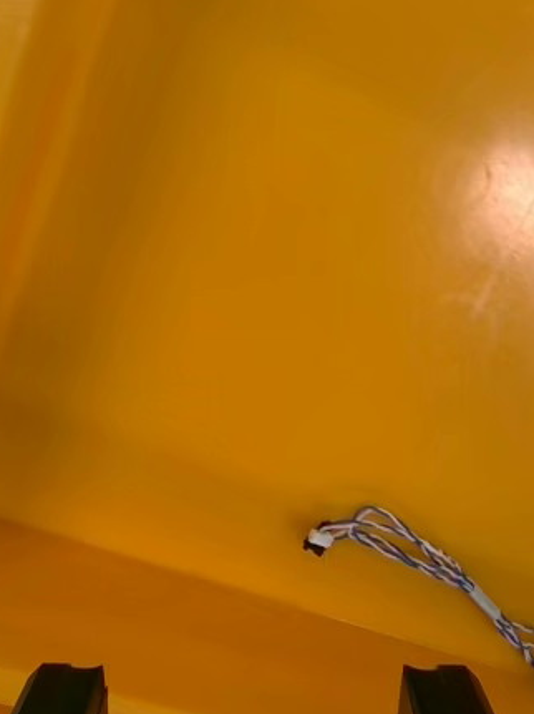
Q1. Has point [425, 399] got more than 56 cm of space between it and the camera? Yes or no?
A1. No.

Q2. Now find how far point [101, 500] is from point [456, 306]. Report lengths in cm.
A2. 15.3 cm or so.

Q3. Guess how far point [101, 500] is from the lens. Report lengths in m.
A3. Around 0.253 m.

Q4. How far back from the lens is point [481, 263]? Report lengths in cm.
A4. About 23.8 cm.

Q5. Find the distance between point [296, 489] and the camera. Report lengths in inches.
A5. Somewhere near 10.2 in.

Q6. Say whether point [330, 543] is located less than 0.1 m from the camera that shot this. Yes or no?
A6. No.

